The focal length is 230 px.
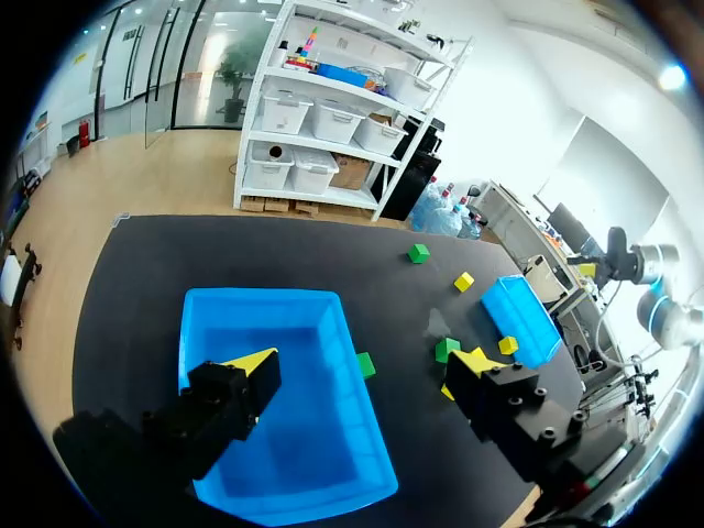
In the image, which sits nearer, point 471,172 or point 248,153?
point 248,153

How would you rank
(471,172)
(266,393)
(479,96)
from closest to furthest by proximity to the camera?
(266,393) < (479,96) < (471,172)

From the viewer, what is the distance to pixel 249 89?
1.83 meters

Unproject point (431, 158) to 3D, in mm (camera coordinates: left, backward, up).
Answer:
(-543, -1620, 863)

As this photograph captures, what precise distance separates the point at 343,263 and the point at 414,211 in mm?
1798

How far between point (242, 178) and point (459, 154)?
7.176 ft

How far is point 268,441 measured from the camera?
0.18 meters

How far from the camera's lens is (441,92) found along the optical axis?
44.18 inches

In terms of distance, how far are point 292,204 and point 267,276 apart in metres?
1.43

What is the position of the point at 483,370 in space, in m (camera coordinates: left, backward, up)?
(-0.049, -0.078, -0.041)

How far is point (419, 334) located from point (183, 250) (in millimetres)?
406

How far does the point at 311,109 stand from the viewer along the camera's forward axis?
1.21m

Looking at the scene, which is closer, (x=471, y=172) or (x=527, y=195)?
(x=471, y=172)

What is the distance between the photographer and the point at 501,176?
8.301ft

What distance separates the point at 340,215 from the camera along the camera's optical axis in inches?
69.72

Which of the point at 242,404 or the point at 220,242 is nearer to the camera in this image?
the point at 242,404

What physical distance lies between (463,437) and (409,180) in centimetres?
178.6

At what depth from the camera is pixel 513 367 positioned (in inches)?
2.73

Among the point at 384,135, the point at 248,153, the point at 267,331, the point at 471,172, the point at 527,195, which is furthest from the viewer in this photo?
the point at 527,195

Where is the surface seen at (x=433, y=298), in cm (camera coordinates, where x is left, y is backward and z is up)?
(-14.0, -43.7, -5.9)

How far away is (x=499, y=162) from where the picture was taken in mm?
2356

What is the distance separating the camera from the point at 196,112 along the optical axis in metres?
1.76

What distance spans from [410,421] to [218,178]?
1.98 meters
